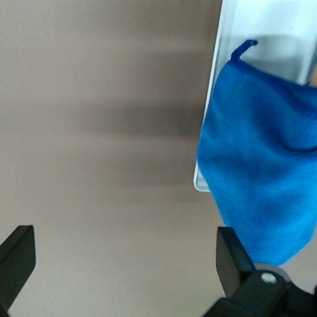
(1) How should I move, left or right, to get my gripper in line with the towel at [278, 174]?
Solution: right
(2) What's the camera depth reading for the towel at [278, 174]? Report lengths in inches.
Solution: 8.1
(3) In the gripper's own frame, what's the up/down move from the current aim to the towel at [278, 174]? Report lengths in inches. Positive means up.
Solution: +1.1
